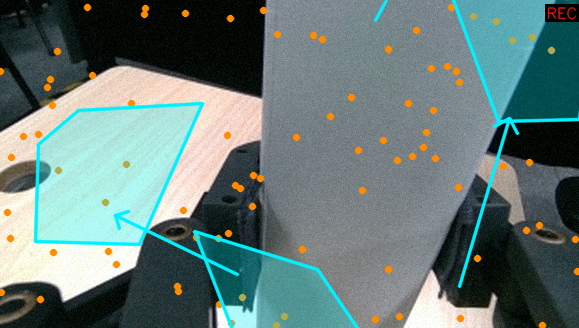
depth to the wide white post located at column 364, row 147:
0.071 meters
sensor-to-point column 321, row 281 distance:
0.092 meters
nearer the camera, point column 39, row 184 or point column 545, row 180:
point column 39, row 184
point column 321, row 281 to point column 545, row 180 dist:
1.614 meters
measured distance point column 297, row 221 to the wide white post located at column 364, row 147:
0.024 meters
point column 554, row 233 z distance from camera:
0.070 meters
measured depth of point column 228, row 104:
0.524 meters
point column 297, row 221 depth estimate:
0.084 meters
